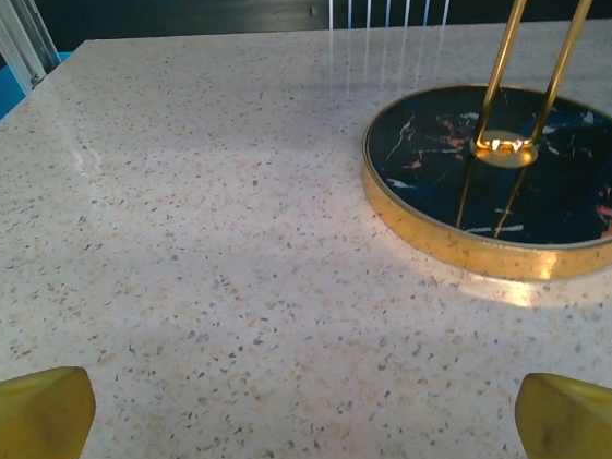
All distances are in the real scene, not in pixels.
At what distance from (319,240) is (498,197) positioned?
0.091 meters

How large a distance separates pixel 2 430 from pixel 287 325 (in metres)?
0.129

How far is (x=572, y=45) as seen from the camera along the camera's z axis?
200mm

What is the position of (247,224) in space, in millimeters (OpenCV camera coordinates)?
(-33, -3, 237)

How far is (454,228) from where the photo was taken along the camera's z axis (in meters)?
0.197

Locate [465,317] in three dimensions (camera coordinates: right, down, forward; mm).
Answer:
(70, 39, 187)

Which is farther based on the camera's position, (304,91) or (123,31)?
(123,31)

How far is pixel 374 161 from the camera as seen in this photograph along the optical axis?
0.774 ft

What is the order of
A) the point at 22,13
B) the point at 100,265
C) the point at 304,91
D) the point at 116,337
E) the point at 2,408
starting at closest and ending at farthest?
1. the point at 2,408
2. the point at 116,337
3. the point at 100,265
4. the point at 304,91
5. the point at 22,13

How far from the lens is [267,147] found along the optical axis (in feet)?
0.948

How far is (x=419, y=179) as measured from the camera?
8.78 inches

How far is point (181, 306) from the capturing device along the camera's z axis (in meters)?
0.199

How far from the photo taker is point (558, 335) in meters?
0.179

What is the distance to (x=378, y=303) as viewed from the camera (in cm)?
19.4

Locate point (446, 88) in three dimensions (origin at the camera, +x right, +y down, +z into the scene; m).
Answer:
(0.095, -0.095, 0.290)

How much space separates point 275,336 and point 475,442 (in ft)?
0.284

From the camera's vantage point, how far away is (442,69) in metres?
0.357

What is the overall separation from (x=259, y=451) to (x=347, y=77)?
0.295 m

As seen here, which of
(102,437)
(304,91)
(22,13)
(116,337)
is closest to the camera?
(102,437)

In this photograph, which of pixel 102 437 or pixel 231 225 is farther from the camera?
pixel 231 225

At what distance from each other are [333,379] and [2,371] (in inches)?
5.64

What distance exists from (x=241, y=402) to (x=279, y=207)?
0.114 metres
